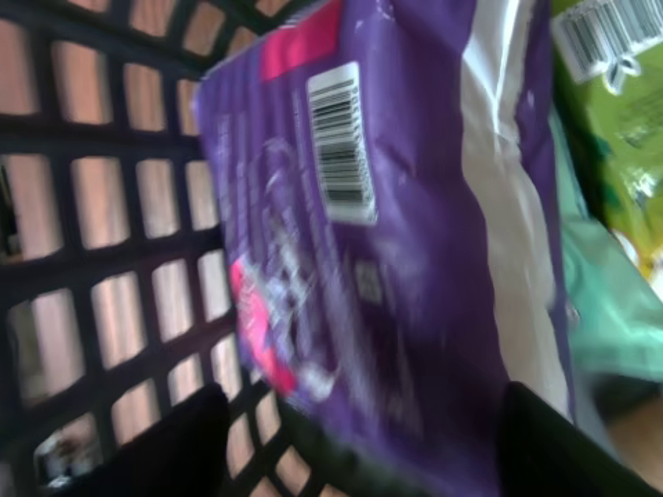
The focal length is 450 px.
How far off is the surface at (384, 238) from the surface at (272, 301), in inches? roughly 2.1 inches
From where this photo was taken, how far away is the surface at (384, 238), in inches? 3.7 inches.
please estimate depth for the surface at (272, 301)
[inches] The depth is 5.3 inches.
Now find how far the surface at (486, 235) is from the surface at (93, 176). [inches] Somewhere around 4.3 inches.
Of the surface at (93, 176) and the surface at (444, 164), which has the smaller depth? That's the surface at (444, 164).
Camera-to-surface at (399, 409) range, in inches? 4.2 inches, roughly.
